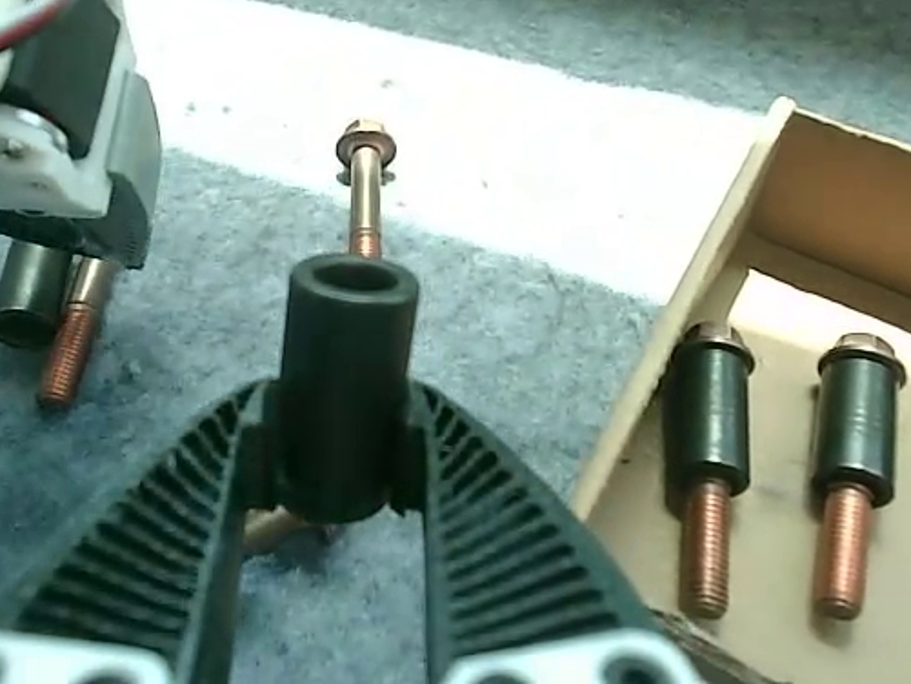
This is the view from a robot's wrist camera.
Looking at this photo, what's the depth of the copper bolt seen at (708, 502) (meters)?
0.192 meters
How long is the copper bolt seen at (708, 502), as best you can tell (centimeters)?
3.0 centimeters
